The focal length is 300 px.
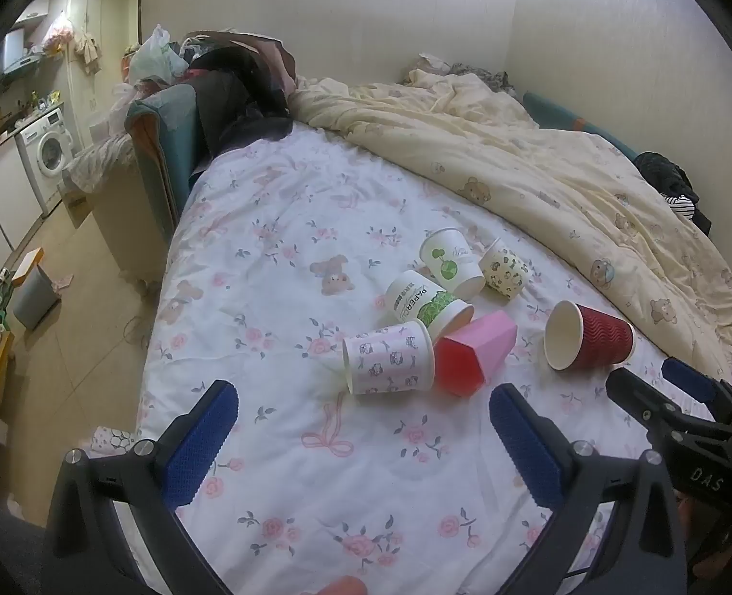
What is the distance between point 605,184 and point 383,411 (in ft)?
2.64

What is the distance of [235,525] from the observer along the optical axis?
0.543 feet

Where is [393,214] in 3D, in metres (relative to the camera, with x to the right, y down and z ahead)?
(0.048, -0.143, 0.500)

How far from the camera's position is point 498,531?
0.18 meters

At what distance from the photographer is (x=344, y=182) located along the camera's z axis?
1.787ft

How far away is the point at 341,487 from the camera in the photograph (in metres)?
0.21

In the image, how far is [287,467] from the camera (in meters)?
0.22

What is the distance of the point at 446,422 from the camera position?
27.0cm

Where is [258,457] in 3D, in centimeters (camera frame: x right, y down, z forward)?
(-9.3, 13.9, 21.9)

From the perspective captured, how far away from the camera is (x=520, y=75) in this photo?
1159 mm

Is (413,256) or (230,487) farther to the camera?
(413,256)

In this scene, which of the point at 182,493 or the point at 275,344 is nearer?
the point at 182,493

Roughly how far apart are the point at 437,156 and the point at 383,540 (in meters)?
0.64

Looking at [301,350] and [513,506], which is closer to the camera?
[513,506]

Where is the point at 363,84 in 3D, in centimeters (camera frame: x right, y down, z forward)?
(-0.9, -110.8, 125.6)

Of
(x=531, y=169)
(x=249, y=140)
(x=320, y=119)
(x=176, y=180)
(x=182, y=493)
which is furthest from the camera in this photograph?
(x=320, y=119)

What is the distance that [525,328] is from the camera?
0.37 meters

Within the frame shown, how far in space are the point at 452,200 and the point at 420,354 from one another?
40.5 cm

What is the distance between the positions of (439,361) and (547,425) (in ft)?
0.72

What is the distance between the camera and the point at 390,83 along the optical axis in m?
1.27

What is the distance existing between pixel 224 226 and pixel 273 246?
94 millimetres

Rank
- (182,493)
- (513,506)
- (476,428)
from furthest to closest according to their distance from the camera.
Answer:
(476,428), (513,506), (182,493)

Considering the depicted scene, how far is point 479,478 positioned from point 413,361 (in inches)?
5.32
